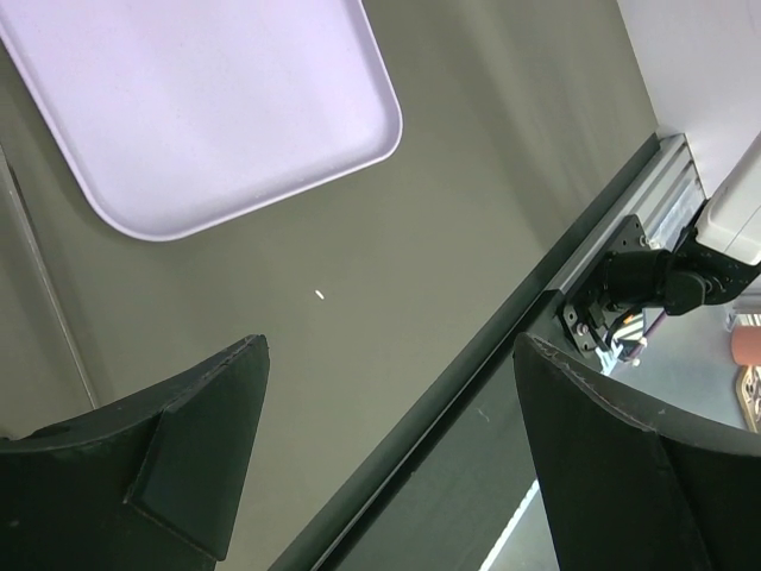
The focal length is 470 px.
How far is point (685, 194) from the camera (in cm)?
66.7
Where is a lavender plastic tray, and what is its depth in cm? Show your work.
Pixel: (202, 108)
Edges: (45, 120), (401, 120)
Apparent size = 401 − 45 = 356 px
Real size ≈ 22.5 cm
Depth = focal length × real size ÷ apparent size = 470 × 22.5 ÷ 356 = 29.7 cm
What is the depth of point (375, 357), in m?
0.347
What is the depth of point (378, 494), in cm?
35.0
